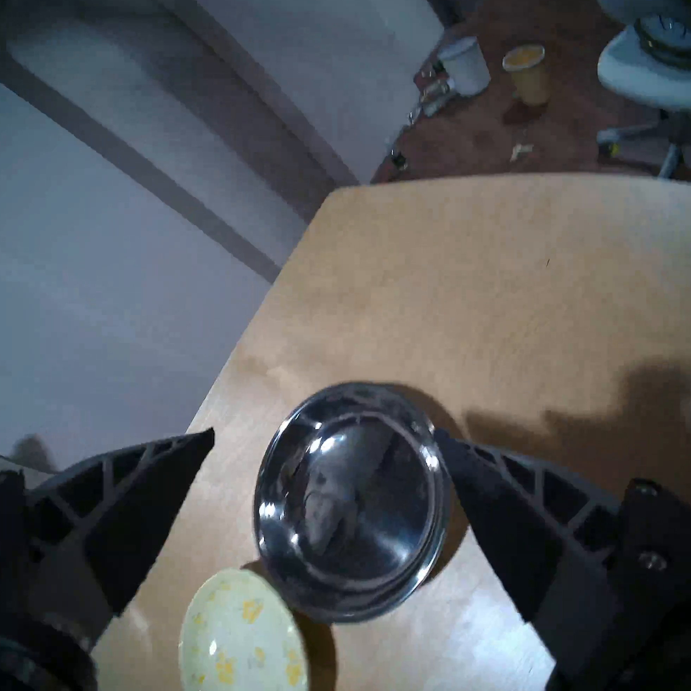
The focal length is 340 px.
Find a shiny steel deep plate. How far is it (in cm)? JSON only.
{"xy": [352, 494], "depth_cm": 30.5}
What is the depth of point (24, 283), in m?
1.183
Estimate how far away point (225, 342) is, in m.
1.598
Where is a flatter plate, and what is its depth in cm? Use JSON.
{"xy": [240, 638], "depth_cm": 30.9}
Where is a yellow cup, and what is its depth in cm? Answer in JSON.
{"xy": [524, 61], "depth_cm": 129.9}
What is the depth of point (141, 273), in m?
1.303
